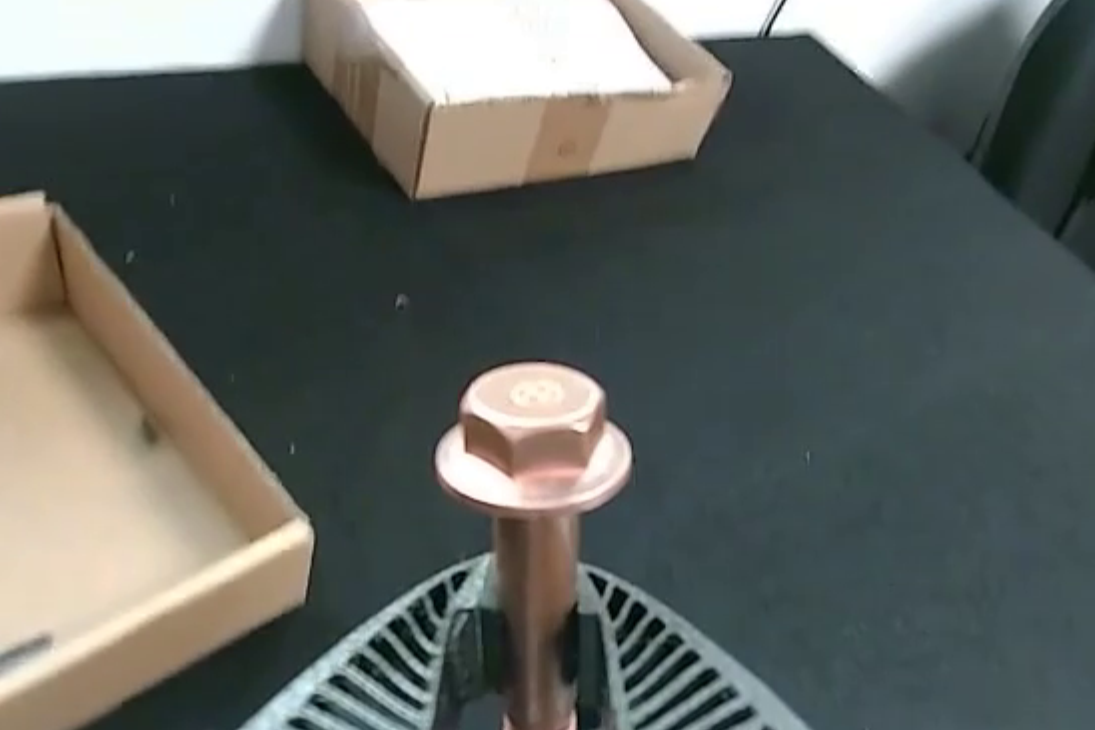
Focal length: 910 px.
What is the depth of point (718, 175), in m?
0.564
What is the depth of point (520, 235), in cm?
45.2
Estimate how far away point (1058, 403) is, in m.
0.532
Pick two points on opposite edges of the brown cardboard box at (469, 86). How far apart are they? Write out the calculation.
Real size ≈ 22.8 cm
Edge pixels: (326, 86), (728, 86)
Size in the image = 728 - 326 = 402 px
